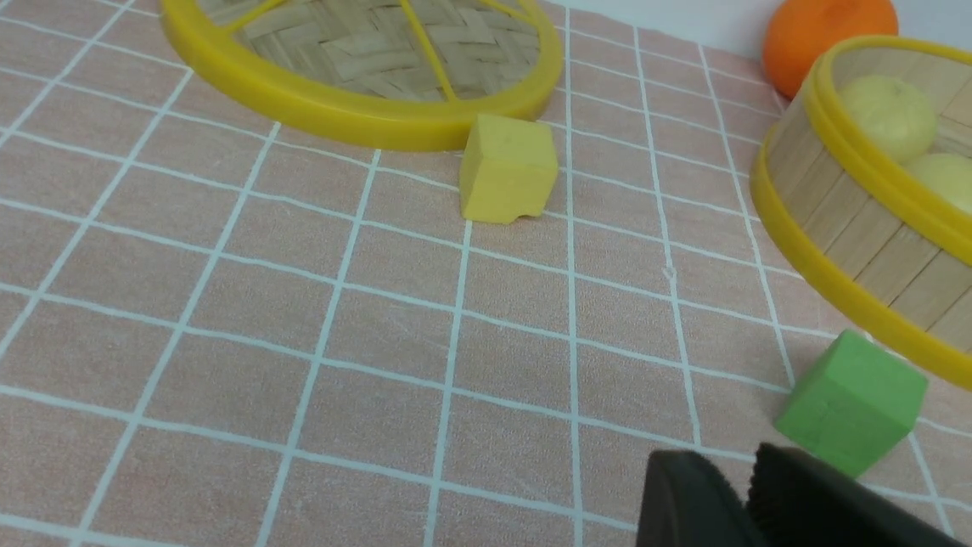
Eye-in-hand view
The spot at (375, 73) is twenty-one millimetres above the work surface.
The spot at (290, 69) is eighteen millimetres above the work surface.
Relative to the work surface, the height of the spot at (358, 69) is twenty-one millimetres.
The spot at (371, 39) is twenty-six millimetres above the work surface.
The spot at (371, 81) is nineteen millimetres above the work surface.
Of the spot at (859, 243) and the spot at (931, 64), the spot at (931, 64) is higher.
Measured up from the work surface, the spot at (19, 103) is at zero millimetres.
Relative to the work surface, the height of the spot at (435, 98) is nineteen millimetres.
